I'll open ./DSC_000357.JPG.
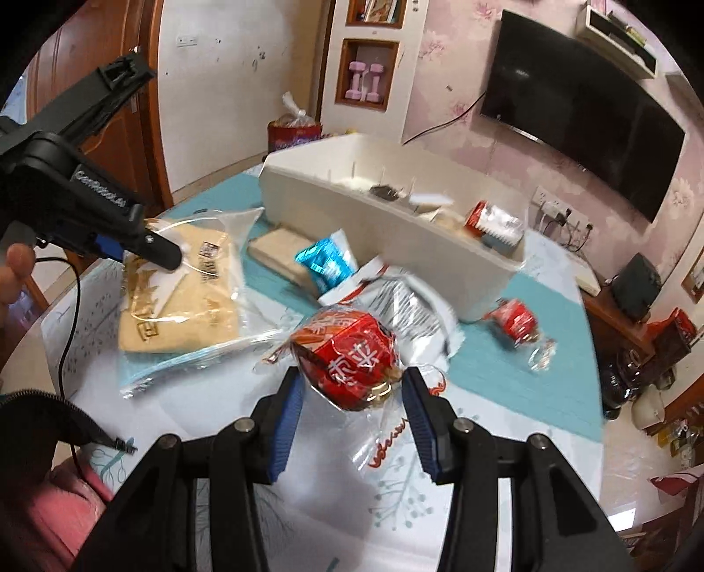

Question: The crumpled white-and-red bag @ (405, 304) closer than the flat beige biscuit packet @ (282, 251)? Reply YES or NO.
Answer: YES.

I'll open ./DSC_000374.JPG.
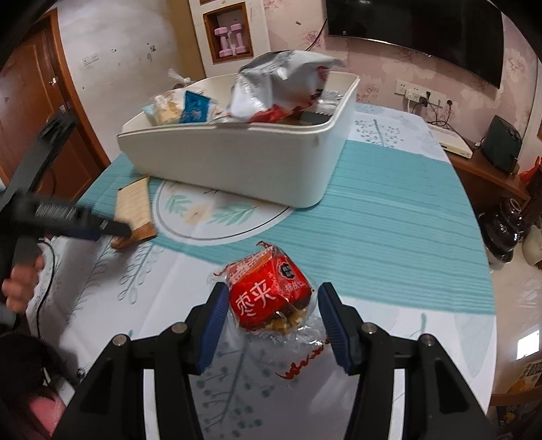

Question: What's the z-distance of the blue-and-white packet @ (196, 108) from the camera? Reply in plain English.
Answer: The blue-and-white packet @ (196, 108) sits 8.5 in from the camera.

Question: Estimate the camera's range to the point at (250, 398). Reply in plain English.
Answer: The point at (250, 398) has a depth from the camera of 3.9 in.

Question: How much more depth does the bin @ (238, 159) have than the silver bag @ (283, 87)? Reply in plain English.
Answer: The camera's distance to the bin @ (238, 159) is greater than its distance to the silver bag @ (283, 87) by 1.9 in.

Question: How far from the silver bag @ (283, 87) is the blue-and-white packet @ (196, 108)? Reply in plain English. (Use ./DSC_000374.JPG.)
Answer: As the crow flies, the blue-and-white packet @ (196, 108) to the silver bag @ (283, 87) is 5.4 in.

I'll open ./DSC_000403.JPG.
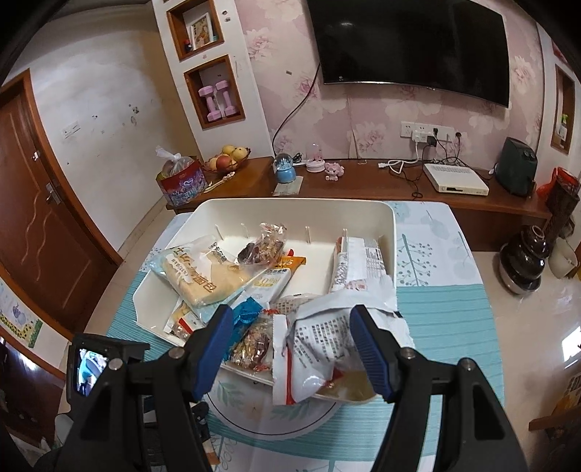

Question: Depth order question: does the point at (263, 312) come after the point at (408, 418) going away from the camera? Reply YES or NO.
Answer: YES.

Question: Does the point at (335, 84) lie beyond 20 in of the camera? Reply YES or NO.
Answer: YES.

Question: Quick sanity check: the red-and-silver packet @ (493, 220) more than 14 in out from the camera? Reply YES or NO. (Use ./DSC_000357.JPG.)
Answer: NO.

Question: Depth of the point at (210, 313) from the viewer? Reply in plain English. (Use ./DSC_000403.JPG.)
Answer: Relative to the camera, the point at (210, 313) sits at a depth of 9.1 in.

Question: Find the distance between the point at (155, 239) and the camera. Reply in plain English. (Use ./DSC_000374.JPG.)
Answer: Along the camera's viewing axis, the point at (155, 239) is 7.9 in out.

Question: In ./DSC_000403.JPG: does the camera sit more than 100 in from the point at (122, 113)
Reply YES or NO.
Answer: NO.

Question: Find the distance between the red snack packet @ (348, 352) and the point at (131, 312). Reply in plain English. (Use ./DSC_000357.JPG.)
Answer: As the crow flies, the red snack packet @ (348, 352) to the point at (131, 312) is 6.2 in.

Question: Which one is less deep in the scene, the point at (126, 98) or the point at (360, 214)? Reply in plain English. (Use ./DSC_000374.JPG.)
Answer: When the point at (126, 98) and the point at (360, 214) are compared by distance to the camera, the closer is the point at (360, 214).

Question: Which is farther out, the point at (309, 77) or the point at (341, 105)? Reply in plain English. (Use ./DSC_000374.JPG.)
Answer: Checking the point at (309, 77) against the point at (341, 105), the farther from the camera turns out to be the point at (341, 105).

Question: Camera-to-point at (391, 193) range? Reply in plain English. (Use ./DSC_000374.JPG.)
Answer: The point at (391, 193) appears at a camera distance of 7.9 in.

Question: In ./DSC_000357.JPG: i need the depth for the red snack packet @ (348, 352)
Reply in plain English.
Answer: The red snack packet @ (348, 352) is at a depth of 4.2 in.

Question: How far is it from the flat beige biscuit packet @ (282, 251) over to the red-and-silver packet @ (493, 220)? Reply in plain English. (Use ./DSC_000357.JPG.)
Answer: The 3D distance between the flat beige biscuit packet @ (282, 251) and the red-and-silver packet @ (493, 220) comes to 8.8 in.

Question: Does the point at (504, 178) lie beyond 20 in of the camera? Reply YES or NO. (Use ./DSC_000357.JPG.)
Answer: YES.

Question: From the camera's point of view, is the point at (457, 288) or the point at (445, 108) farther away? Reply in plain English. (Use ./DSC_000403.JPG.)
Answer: Depth comparison of the point at (445, 108) and the point at (457, 288): the farther is the point at (445, 108).

